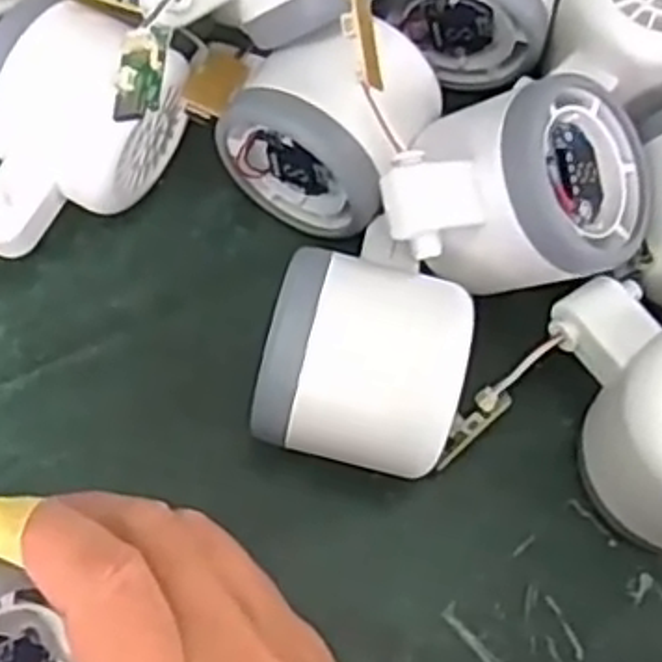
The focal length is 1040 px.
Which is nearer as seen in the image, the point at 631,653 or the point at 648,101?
the point at 631,653

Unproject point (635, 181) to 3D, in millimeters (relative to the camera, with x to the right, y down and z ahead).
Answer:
(92, -46, 320)

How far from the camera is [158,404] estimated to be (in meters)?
0.33

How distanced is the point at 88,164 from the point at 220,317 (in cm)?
6.6

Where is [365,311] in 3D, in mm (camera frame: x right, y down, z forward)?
(9, -5, 288)

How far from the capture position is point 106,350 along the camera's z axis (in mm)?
337

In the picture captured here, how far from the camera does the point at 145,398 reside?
33.3 centimetres

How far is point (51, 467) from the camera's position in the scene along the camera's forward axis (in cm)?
32.3

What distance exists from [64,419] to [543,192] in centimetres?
16.3

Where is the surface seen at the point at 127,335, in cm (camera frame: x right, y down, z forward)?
(-6.7, 0.2, 34.0)

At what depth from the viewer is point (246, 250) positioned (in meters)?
0.35

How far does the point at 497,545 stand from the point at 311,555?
0.185ft

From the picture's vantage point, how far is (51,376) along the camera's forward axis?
0.33 m

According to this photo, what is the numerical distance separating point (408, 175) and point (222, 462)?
0.360 ft

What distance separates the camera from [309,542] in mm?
324

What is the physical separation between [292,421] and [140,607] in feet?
0.27

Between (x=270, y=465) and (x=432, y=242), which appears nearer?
(x=432, y=242)

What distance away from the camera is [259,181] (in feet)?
1.15

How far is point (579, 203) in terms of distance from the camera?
30.5 cm
